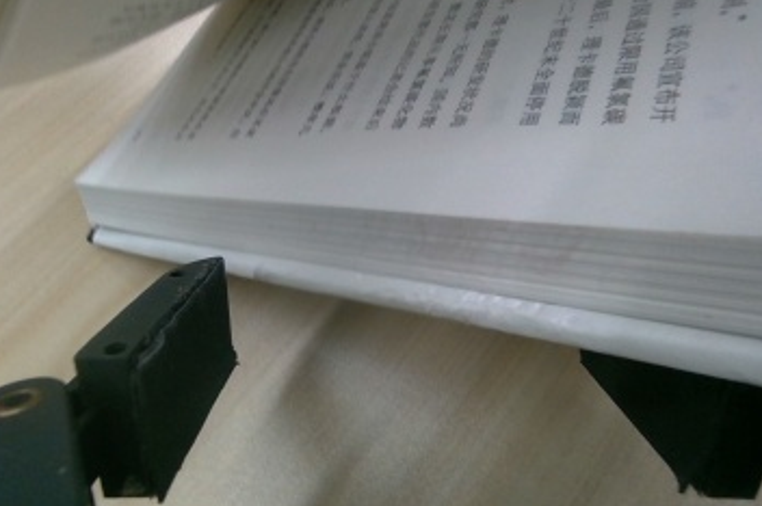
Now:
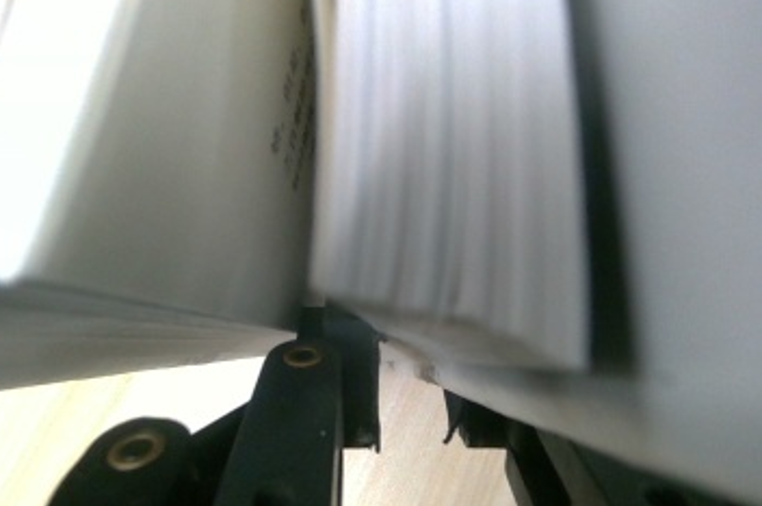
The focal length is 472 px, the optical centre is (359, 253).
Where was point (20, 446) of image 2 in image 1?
out of view
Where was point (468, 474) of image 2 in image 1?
out of view
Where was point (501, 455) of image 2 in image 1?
out of view
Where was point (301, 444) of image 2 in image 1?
on the gripper
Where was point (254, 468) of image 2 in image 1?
on the gripper
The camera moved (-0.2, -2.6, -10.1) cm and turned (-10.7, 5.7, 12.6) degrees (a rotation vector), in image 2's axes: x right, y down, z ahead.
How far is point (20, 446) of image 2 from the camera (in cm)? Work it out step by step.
Match in image 1: out of view, so can't triangulate
Depth ≈ 23.4 cm
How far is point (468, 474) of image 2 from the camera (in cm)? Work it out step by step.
Match in image 1: out of view, so can't triangulate
Depth ≈ 20.6 cm
